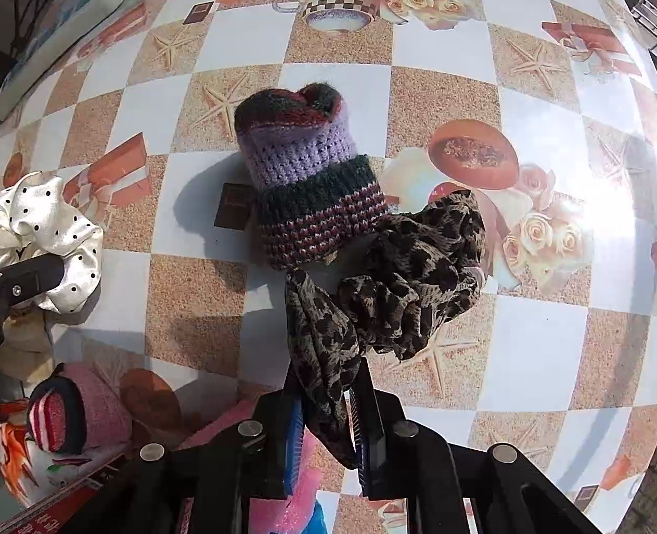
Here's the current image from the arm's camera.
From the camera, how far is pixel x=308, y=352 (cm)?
9.7

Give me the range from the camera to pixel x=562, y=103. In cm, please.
15.2

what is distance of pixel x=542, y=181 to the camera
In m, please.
0.153

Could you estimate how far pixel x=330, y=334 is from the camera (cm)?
9.9

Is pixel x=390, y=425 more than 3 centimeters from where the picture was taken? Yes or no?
yes

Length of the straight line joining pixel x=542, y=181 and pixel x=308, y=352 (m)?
0.162

